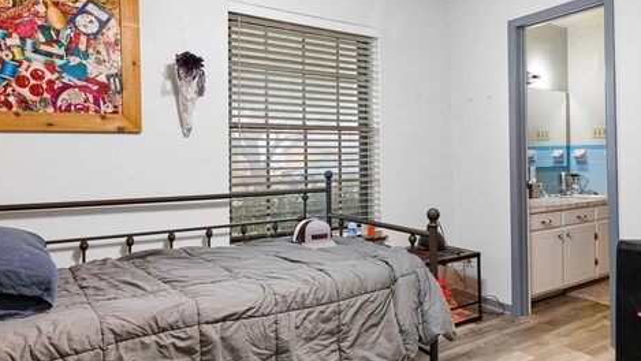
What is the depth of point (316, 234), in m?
2.441
